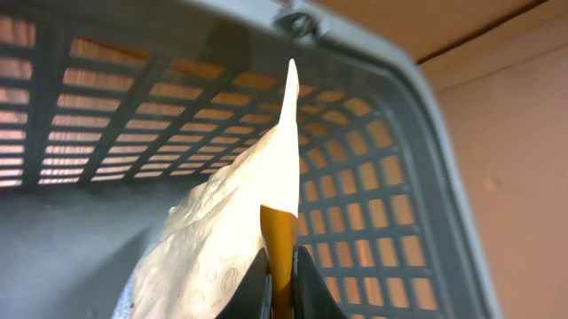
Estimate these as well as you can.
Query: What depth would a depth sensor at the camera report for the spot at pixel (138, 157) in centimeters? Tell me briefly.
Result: Around 25.1 centimeters.
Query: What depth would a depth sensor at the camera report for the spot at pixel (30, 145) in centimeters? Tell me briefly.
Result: Around 18.3 centimeters.
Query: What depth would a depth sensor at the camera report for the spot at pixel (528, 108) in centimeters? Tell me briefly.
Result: Around 42.5 centimeters.
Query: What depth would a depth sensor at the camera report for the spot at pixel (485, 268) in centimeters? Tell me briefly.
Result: Around 23.2 centimeters.
